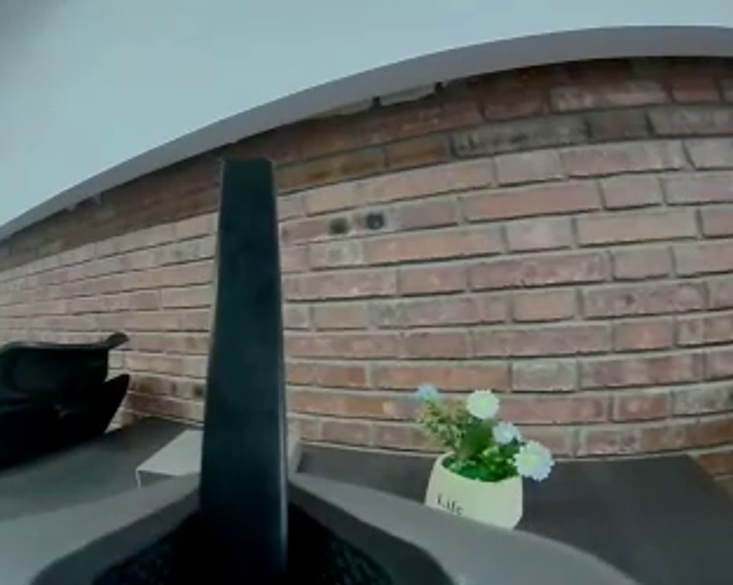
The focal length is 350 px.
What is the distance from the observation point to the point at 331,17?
53.9 cm

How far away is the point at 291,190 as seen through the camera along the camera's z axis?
70.6 centimetres

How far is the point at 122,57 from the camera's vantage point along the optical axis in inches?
26.36

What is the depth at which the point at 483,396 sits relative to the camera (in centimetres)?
43.0

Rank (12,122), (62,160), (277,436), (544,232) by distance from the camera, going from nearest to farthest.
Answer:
1. (277,436)
2. (544,232)
3. (62,160)
4. (12,122)

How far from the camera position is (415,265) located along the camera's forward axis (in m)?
0.652

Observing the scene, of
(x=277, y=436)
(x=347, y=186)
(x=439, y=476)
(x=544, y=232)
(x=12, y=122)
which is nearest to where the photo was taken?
(x=277, y=436)

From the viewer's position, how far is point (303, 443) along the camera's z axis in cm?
69.0

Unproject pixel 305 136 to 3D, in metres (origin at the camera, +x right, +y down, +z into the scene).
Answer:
(-0.112, -0.321, 0.695)

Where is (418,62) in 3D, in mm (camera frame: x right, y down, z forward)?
(98, -357, 523)

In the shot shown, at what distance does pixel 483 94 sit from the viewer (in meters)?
0.616

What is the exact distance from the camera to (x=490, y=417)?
0.417 metres

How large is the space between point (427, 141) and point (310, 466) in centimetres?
61.9

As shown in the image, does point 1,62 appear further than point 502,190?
Yes

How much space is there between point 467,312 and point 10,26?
84.90 inches

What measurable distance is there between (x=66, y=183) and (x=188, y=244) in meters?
0.440

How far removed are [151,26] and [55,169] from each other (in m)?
0.511

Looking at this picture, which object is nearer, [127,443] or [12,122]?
[127,443]

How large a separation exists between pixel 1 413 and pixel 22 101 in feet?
3.919

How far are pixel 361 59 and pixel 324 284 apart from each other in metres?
0.403

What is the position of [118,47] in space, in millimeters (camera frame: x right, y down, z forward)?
(-604, -672, 675)

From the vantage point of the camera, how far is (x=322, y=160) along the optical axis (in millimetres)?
689

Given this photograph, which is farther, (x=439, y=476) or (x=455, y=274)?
(x=455, y=274)
